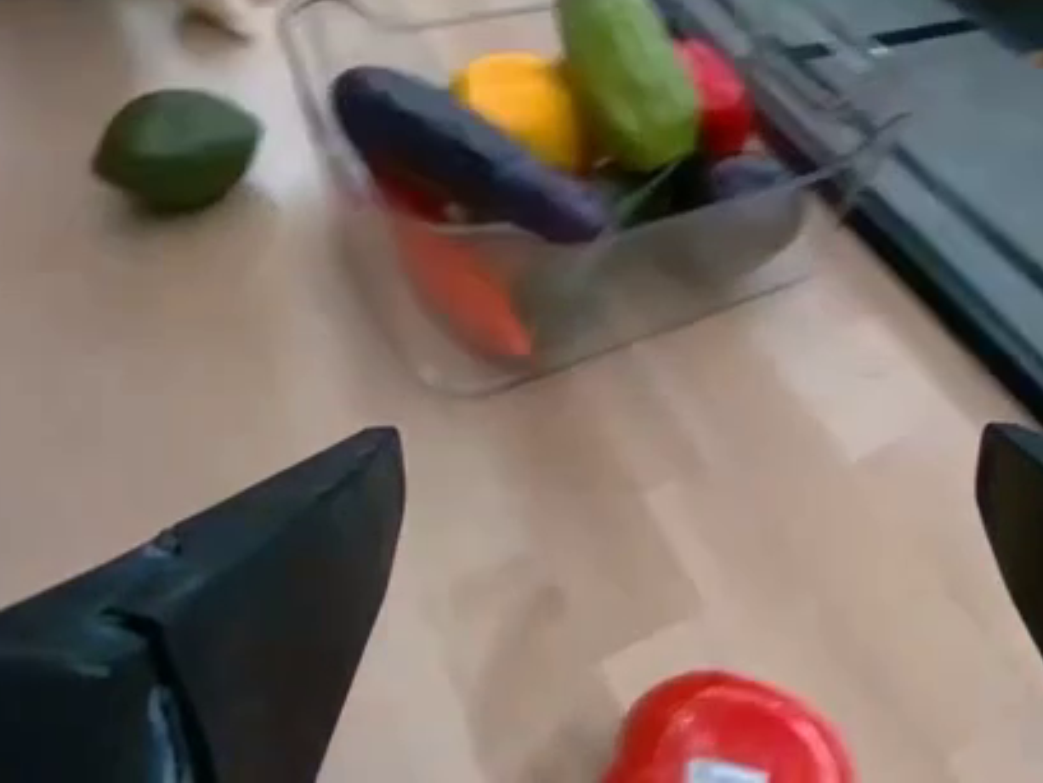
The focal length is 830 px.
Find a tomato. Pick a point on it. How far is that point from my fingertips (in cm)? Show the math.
Where the fingertips would meet: at (689, 471), depth ≈ 10.9 cm
Tomato: at (728, 730), depth ≈ 22.3 cm
Forward = object depth − fingertip depth = 22.3 − 10.9 = 11.4 cm
Right of the fingertips ≈ 2.2 cm
Down from the fingertips ≈ 9.0 cm
Distance = √(forward² + right² + down²) = √(11.4² + 2.2² + 9.0²) = 14.7 cm
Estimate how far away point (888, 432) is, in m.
0.376
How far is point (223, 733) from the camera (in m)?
0.068
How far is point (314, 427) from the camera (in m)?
0.337
